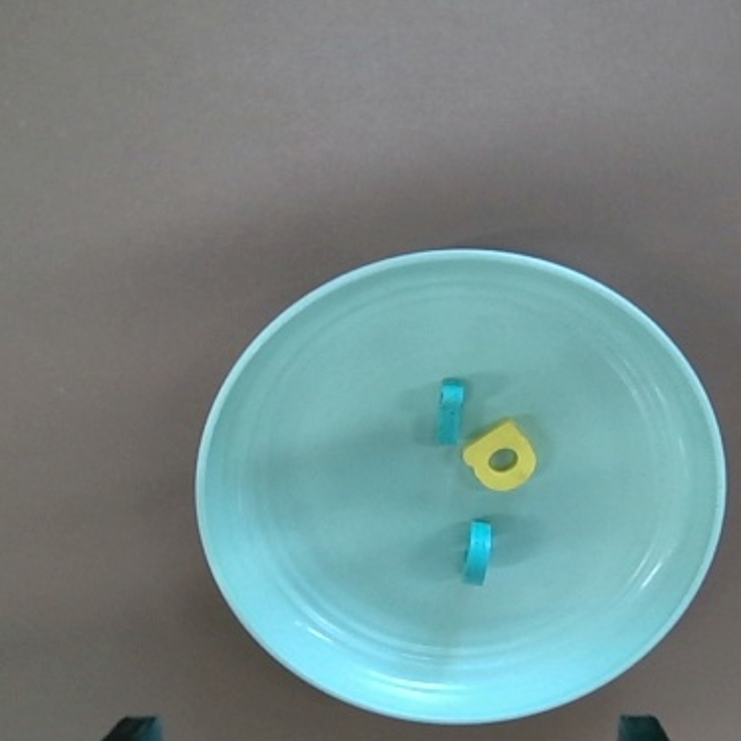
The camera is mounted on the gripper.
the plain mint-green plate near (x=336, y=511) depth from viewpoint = 0.310 m.
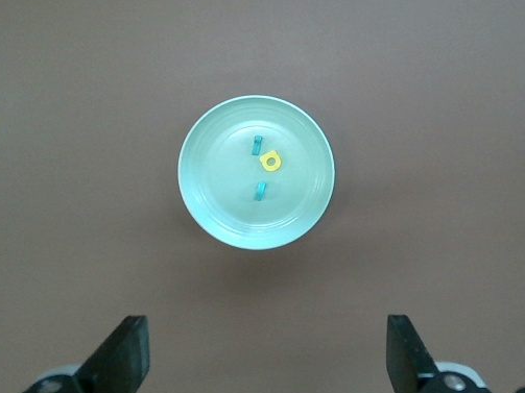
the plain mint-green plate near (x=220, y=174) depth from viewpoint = 0.531 m.
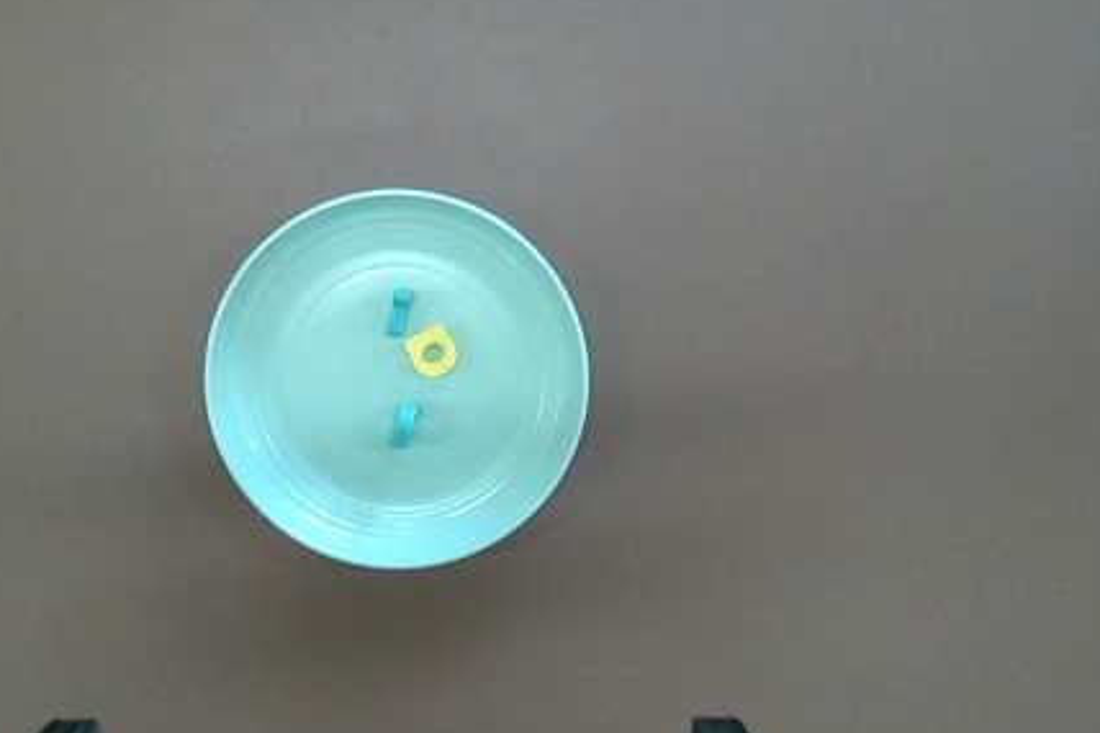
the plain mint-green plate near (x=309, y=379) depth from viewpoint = 0.533 m.
